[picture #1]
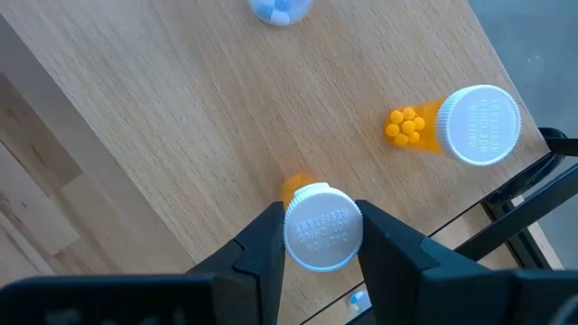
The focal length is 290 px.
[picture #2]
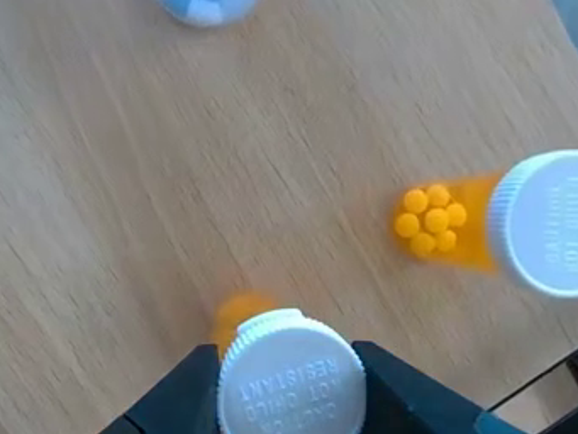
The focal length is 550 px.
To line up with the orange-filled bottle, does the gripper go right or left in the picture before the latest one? right
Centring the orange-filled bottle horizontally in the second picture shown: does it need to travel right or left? left
